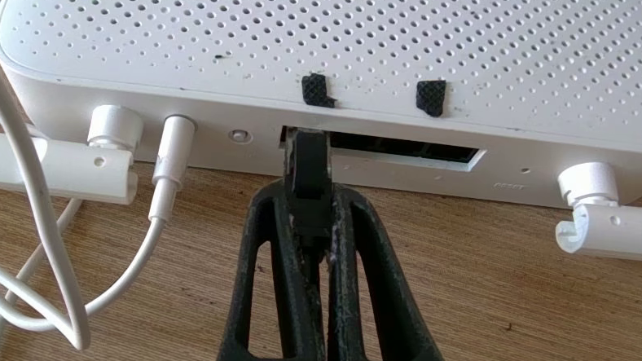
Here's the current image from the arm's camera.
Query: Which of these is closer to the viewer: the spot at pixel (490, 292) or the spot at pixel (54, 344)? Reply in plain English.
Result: The closer one is the spot at pixel (54, 344).
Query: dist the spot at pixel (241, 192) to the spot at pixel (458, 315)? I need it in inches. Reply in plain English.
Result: approx 2.7 inches
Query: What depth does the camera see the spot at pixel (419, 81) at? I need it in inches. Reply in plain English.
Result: 5.2 inches from the camera.
